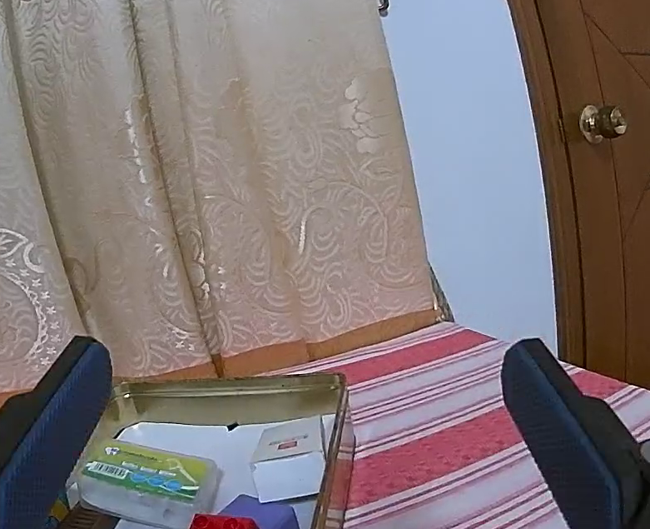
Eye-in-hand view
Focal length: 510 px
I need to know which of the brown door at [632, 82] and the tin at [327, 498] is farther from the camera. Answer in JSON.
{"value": "brown door"}
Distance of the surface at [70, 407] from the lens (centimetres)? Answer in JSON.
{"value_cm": 8.7}
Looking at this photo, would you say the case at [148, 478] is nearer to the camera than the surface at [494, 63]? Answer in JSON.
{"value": true}
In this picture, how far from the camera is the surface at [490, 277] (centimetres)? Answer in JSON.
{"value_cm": 68.5}
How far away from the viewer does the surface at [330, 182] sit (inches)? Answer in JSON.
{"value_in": 19.9}
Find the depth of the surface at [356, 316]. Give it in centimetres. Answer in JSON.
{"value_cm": 55.5}
